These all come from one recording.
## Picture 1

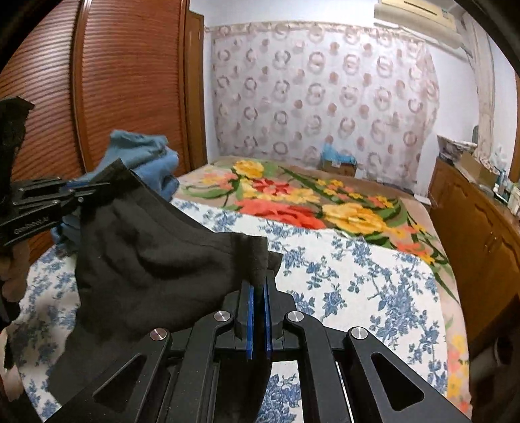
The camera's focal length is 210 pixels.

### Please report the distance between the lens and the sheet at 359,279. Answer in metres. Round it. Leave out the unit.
0.21

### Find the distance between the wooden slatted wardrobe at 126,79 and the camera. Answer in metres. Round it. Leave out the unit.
0.70

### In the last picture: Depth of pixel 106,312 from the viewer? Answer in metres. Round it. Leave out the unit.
0.13

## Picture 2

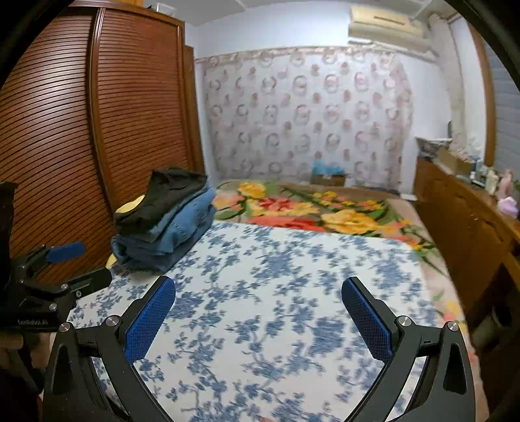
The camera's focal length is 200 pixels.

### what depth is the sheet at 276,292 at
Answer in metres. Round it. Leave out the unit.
0.34

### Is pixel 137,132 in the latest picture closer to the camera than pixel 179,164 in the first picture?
Yes

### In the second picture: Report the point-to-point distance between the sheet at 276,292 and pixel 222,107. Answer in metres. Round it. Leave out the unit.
2.17

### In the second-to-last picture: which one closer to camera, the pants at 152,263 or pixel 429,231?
pants at 152,263

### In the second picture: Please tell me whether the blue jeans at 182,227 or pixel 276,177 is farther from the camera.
pixel 276,177

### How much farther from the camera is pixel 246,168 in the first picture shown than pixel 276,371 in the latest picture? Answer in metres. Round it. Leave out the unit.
1.03

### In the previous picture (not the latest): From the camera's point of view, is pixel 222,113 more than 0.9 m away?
Yes

